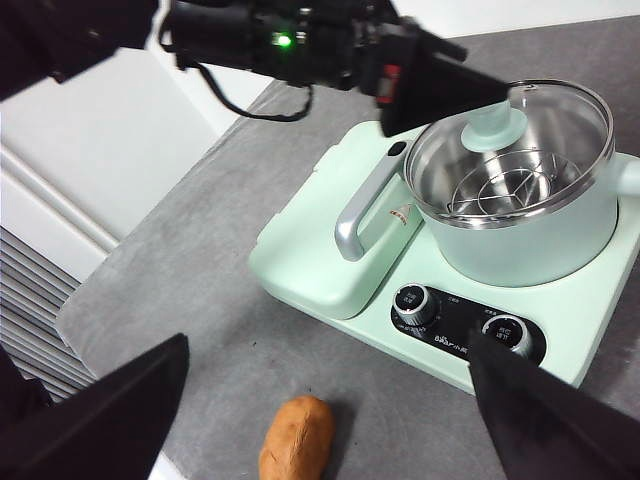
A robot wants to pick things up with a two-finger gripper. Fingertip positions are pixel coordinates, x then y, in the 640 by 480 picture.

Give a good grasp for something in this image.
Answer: [[379, 298], [458, 323]]

